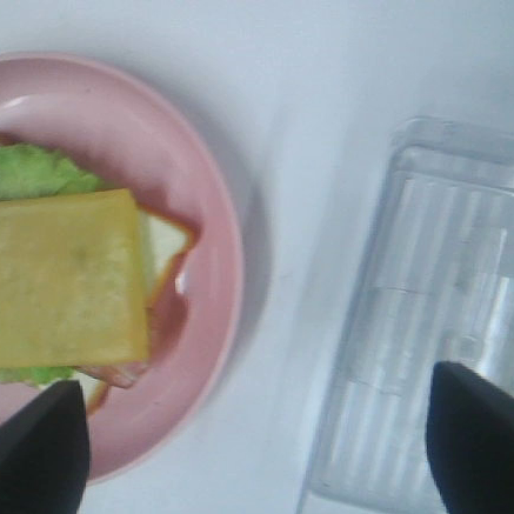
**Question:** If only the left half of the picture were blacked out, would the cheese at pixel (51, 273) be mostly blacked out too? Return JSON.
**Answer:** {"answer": "yes"}

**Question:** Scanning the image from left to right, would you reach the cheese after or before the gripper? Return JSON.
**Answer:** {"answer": "before"}

